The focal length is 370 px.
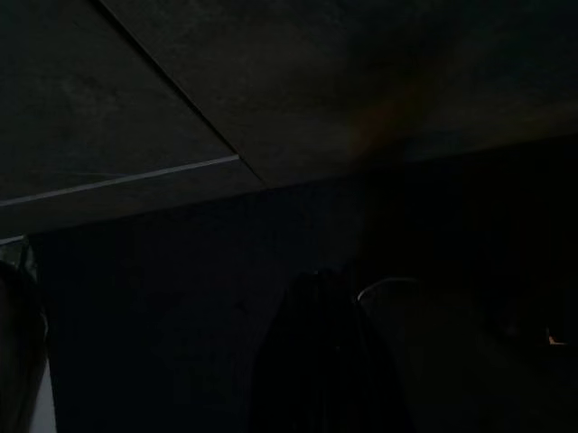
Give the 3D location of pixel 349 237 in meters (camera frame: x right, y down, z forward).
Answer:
(0.074, 0.029, 0.475)

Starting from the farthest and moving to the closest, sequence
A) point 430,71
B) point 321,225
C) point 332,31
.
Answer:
1. point 321,225
2. point 430,71
3. point 332,31

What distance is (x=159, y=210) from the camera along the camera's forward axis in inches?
19.26

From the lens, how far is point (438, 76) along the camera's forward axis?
18.0 centimetres

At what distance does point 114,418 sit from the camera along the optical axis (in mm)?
494

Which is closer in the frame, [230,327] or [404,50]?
[404,50]

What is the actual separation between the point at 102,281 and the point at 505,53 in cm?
51.3

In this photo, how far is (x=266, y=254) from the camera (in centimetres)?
48.0

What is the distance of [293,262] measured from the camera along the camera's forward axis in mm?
476

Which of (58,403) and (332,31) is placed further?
(58,403)

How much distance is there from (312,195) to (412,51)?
33.0cm

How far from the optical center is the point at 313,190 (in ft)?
1.56

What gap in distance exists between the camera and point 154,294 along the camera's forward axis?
492 mm

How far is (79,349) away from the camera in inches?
19.59

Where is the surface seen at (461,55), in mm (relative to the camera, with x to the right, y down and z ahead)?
(74, -71, 161)

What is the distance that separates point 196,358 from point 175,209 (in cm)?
20.0

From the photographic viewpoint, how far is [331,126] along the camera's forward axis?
23.5 centimetres

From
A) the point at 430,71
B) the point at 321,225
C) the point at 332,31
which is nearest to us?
the point at 332,31

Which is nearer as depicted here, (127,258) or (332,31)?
(332,31)

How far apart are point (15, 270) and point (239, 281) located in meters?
0.32

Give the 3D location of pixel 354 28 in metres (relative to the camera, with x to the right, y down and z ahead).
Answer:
(0.022, -0.066, 0.128)

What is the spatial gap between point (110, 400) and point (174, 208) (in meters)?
0.28

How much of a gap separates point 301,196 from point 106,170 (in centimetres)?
26.3
